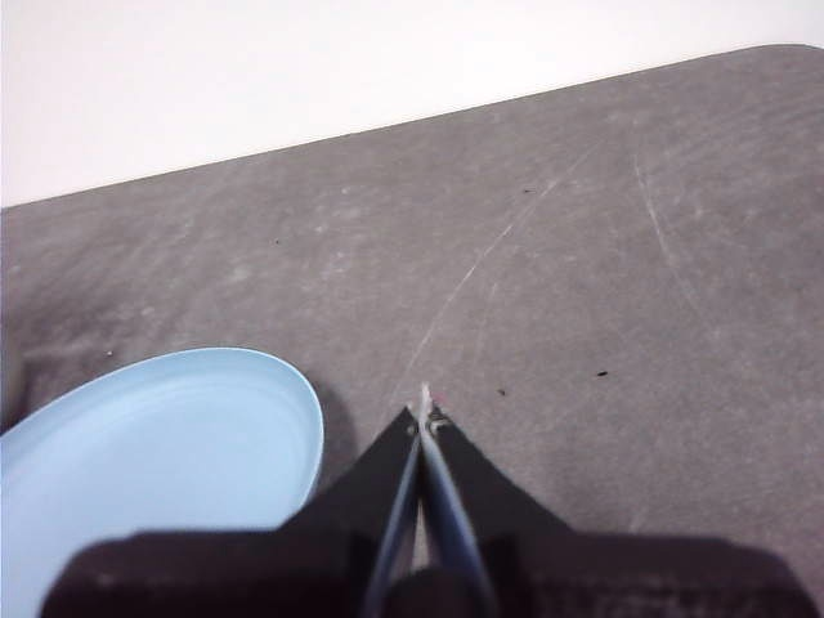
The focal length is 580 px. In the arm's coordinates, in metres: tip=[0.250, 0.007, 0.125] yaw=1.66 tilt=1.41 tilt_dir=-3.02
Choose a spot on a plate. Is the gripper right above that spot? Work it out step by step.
Plate: at (155, 452)
Spot straight below the gripper: below the image
Offset right in the image ≈ -0.166 m
Offset up in the image ≈ 0.129 m
Image right, in the arm's axes = (cos(yaw), sin(yaw)) = (cos(1.66), sin(1.66)) = (-0.089, 0.996)
Image up, in the arm's axes = (-sin(yaw), cos(yaw)) = (-0.996, -0.089)
Move = offset right × image right + offset up × image up = -0.166 × (-0.089, 0.996) + 0.129 × (-0.996, -0.089) = (-0.114, -0.177) m
Goal = tip + move = (0.250, 0.007) + (-0.114, -0.177) = (0.136, -0.170) m
Length of the move = √((-0.114)² + (-0.177)²) = 0.211 m
Lined up (within 0.02 m)? 0.211 ≥ 0.02, so no
